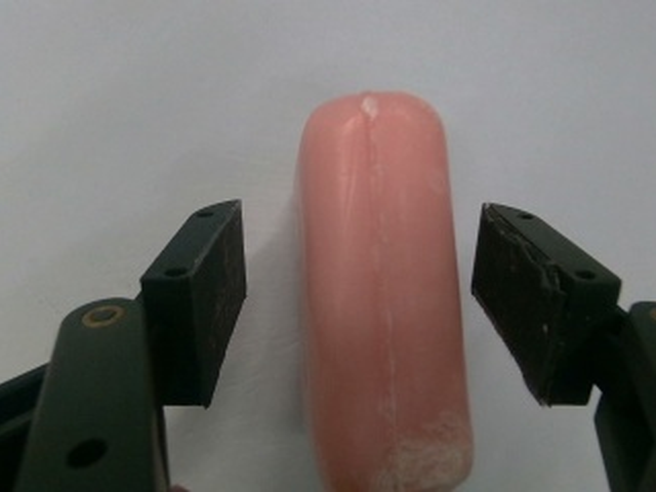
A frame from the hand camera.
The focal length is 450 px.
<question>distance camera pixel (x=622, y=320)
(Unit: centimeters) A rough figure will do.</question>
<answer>7 cm.</answer>
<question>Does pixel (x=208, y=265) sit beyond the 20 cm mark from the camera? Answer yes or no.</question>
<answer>No.</answer>
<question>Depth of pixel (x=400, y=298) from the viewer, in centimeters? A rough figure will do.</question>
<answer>8 cm.</answer>
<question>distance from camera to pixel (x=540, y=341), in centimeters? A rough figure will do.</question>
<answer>8 cm.</answer>
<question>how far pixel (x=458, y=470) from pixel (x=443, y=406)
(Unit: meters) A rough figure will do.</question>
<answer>0.01 m.</answer>
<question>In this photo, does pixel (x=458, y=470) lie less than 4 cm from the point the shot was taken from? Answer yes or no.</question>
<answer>No.</answer>
